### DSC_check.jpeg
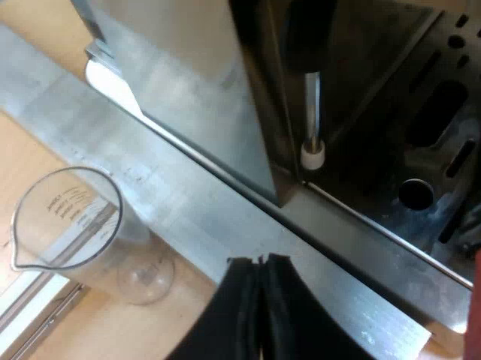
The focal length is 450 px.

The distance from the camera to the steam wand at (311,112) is 20 centimetres.
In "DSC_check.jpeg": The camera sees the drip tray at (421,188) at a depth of 26 centimetres.
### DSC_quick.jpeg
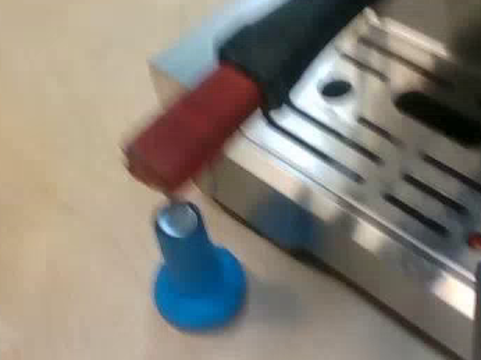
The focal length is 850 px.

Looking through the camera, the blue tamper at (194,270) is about 43 centimetres away.
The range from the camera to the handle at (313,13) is 30 centimetres.
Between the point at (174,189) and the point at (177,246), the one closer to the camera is the point at (174,189).
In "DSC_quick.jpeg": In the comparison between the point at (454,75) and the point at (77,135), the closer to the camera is the point at (454,75).
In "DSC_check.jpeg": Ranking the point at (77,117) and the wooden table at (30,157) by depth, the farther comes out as the wooden table at (30,157).
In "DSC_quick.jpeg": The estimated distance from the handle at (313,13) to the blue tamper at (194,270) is 17 centimetres.
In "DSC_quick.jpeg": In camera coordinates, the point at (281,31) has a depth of 29 centimetres.
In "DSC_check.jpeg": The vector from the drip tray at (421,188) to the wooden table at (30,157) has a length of 29 centimetres.
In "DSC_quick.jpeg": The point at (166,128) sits 28 centimetres from the camera.
